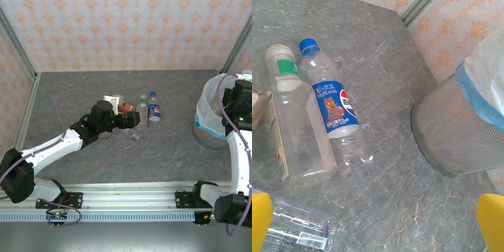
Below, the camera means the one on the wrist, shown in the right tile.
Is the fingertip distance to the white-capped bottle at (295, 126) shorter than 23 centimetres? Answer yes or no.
Yes
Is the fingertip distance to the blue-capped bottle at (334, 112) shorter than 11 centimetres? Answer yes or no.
No
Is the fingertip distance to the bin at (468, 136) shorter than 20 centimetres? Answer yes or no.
No
